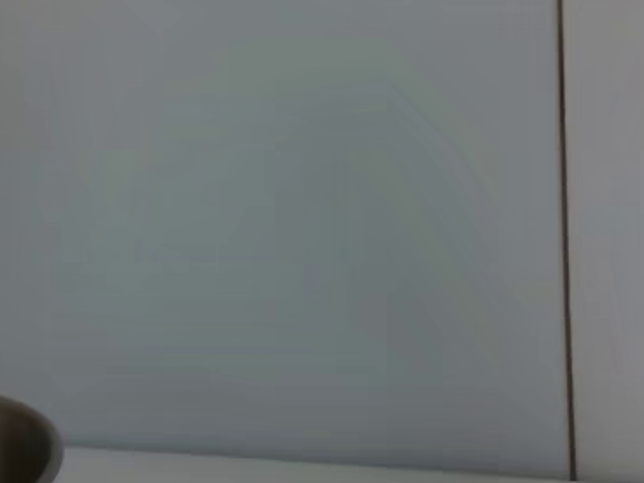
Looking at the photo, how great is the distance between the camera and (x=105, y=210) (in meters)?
0.555

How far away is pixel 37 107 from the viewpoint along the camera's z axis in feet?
1.838

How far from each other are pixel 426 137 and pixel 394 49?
0.043m

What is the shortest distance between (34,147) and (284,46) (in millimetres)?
154

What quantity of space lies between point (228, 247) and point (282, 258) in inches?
1.17

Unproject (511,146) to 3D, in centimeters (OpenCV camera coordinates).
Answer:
(8.5, -4.3, 48.0)

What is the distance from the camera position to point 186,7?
0.523 meters

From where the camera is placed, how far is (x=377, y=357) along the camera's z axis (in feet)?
1.694

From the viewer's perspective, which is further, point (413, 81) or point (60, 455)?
point (413, 81)

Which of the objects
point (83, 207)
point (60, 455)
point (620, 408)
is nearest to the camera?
point (60, 455)

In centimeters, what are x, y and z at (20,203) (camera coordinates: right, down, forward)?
(-16.4, -2.1, 57.3)

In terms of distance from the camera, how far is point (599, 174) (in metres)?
0.469

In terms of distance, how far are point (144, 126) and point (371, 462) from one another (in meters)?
0.205

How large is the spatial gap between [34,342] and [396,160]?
0.231 m

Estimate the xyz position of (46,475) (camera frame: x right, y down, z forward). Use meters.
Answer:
(-0.064, 0.054, 0.245)

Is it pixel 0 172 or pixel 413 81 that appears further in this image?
pixel 0 172

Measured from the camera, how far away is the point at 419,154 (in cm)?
49.5

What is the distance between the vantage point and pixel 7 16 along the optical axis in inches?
22.01

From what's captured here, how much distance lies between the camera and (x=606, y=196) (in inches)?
18.50

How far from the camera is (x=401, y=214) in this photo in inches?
19.74

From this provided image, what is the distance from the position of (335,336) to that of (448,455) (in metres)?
0.079

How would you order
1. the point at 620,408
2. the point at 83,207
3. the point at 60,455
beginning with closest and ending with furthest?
the point at 60,455, the point at 620,408, the point at 83,207

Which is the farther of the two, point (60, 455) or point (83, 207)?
point (83, 207)
